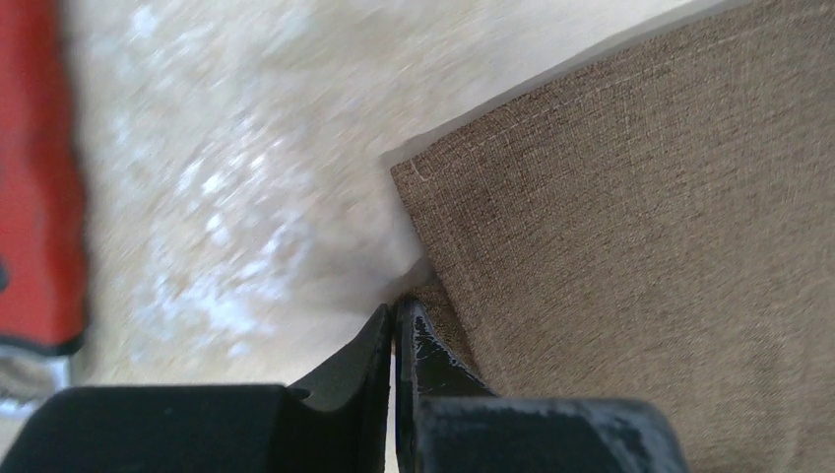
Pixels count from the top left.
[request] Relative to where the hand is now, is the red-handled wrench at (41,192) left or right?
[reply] left
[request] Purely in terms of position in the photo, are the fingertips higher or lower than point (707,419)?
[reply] higher
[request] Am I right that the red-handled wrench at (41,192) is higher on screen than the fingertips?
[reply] yes
